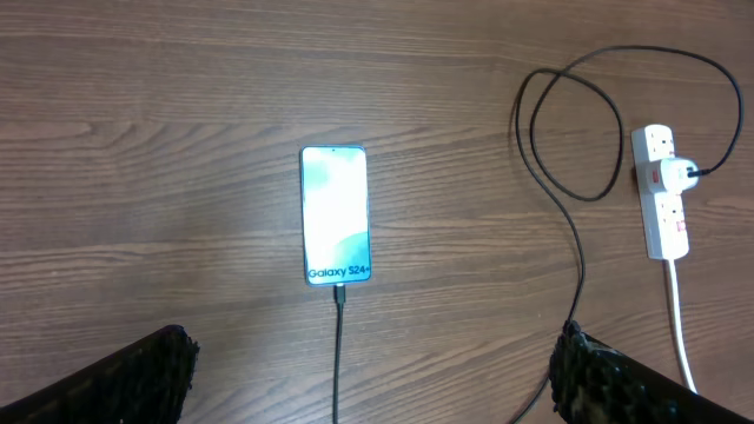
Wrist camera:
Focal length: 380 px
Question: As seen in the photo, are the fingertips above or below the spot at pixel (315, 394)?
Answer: The fingertips appear above the spot at pixel (315, 394) in the photo.

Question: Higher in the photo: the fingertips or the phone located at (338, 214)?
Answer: The phone located at (338, 214) is higher in the photo.

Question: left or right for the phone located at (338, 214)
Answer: Relative to the end effector, the phone located at (338, 214) falls on the left.

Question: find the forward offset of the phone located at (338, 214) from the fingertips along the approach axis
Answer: The approach depth from the fingertips to the phone located at (338, 214) is about 0.327 metres.

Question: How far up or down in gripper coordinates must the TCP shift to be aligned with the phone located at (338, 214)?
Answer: The TCP, moving up or down in the gripper frame to center on the phone located at (338, 214), needs to go 0.125 metres down.

